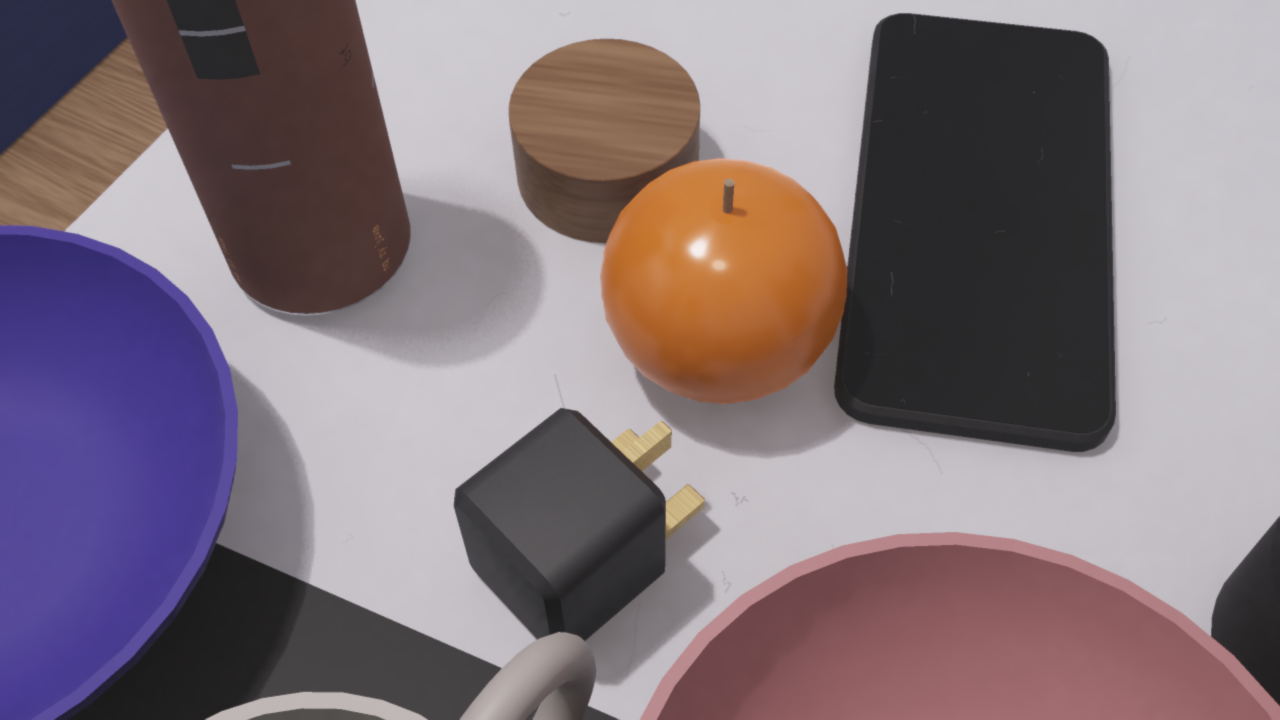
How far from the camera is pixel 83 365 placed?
1.217 feet

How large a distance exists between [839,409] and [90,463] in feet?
0.652

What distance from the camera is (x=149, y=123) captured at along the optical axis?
1406 mm

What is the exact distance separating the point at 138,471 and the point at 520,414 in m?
0.100

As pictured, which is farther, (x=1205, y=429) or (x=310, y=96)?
(x=1205, y=429)

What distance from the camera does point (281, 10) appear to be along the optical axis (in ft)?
0.987

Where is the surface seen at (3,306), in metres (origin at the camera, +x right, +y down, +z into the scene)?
(-0.171, -0.014, 0.371)

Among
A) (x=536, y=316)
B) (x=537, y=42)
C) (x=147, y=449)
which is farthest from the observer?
(x=537, y=42)

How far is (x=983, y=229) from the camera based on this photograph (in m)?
0.396

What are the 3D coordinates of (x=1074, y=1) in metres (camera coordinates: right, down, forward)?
(0.144, -0.119, 0.458)

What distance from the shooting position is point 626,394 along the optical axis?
377 mm

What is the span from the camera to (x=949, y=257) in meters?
0.391

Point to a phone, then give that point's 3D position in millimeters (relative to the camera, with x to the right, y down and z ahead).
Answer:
(982, 236), at (98, -35, 395)

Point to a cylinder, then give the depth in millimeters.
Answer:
(599, 131), 391 millimeters

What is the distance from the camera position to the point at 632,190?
387 mm

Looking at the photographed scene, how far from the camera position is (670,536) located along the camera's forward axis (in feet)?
1.161

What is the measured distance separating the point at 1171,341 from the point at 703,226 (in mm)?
144

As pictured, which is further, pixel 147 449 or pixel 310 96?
pixel 147 449

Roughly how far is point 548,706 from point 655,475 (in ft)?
0.277
